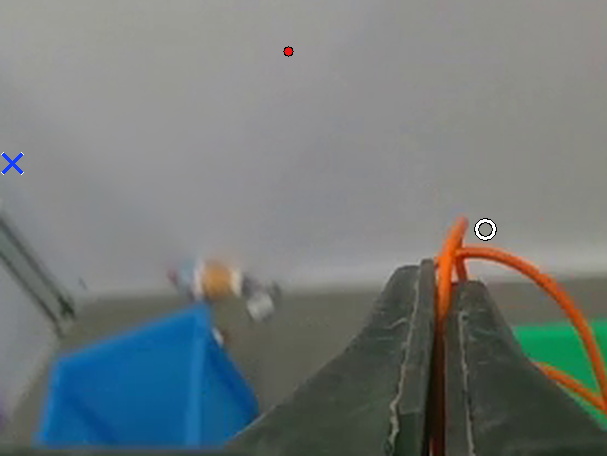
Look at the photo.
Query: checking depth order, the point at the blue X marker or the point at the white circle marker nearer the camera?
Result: point at the white circle marker
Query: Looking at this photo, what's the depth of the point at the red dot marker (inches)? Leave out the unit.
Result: 33.0
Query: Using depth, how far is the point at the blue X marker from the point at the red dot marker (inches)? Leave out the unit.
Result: 15.1
